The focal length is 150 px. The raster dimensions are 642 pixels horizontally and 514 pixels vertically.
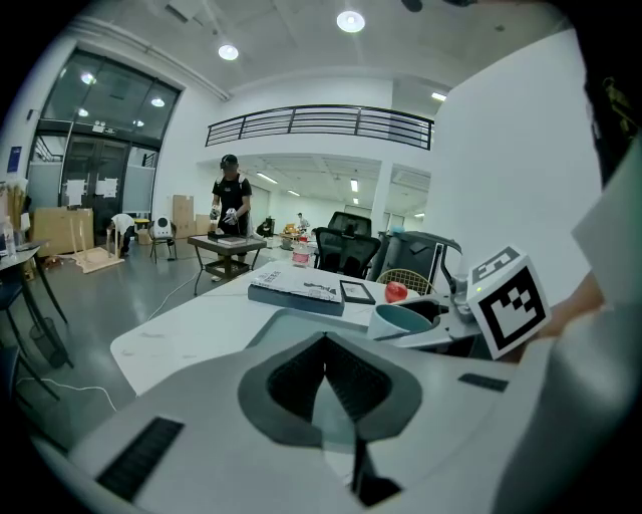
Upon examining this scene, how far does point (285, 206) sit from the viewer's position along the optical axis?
17.918 ft

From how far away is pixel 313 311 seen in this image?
368 millimetres

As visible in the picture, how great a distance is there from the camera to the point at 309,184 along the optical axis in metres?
4.67

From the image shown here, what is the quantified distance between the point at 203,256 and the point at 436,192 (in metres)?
4.37

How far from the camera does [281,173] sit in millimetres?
4561

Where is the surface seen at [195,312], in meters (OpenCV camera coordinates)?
(-0.278, 0.116, 0.265)

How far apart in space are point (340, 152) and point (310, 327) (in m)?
3.16

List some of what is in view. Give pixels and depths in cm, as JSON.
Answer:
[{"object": "cup", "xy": [406, 320], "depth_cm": 18.8}]

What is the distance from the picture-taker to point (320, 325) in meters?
0.32

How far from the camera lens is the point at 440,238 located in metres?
1.09

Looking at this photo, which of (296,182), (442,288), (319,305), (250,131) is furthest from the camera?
(296,182)

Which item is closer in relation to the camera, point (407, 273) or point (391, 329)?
point (391, 329)

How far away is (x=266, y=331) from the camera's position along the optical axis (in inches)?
10.63

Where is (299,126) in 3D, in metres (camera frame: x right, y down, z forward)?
(-0.500, -2.952, 2.712)

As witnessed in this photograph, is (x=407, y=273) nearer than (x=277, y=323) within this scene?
No

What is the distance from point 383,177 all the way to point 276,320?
114.80 inches

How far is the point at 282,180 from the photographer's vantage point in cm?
472.5

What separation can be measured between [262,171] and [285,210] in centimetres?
162.8
